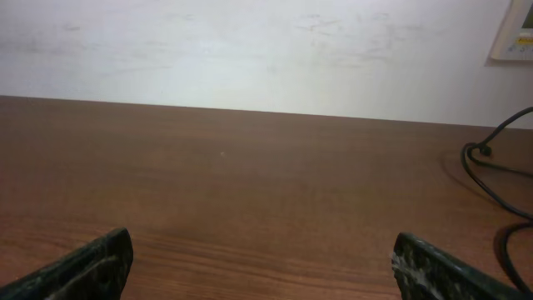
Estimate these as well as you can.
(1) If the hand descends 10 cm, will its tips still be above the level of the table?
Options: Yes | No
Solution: Yes
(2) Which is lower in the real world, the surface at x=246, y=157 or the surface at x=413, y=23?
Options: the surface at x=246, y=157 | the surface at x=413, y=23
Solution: the surface at x=246, y=157
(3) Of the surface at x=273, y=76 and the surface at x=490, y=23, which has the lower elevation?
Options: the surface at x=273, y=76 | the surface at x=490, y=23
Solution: the surface at x=273, y=76
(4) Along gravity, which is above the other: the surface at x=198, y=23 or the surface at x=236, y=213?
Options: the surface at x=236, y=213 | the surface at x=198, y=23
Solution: the surface at x=198, y=23
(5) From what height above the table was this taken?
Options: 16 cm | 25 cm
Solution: 25 cm
